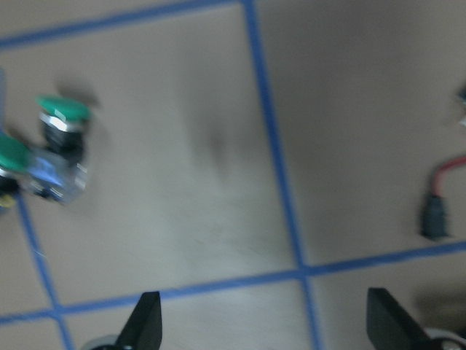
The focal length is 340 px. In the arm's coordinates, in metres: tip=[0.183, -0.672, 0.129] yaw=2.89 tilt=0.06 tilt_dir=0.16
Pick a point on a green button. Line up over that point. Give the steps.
Green button: at (68, 109)
Going straight down, the gripper lands at: (258, 215)
Error right in the image ≈ -0.162 m
Error up in the image ≈ 0.099 m
Image right, in the arm's axes = (cos(yaw), sin(yaw)) = (cos(2.89), sin(2.89)) = (-0.969, 0.249)
Image up, in the arm's axes = (-sin(yaw), cos(yaw)) = (-0.249, -0.969)
Move = error right × image right + error up × image up = -0.162 × (-0.969, 0.249) + 0.099 × (-0.249, -0.969) = (0.132, -0.136) m
Target = tip + move = (0.183, -0.672) + (0.132, -0.136) = (0.315, -0.808) m
Distance to move = √(0.132² + (-0.136)²) = 0.190 m
Lined up before moving (within 0.02 m)? 0.190 ≥ 0.02, so no
